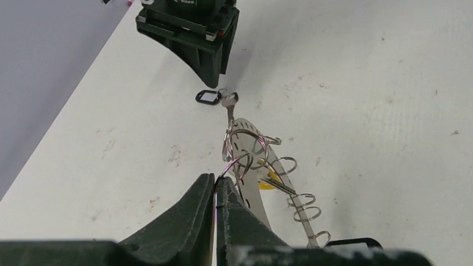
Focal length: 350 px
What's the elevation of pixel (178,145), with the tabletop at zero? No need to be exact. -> It's 0 centimeters up.
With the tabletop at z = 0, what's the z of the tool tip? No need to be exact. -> The drop is 20 centimeters.
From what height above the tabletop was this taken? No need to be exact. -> The camera is at 31 centimeters.
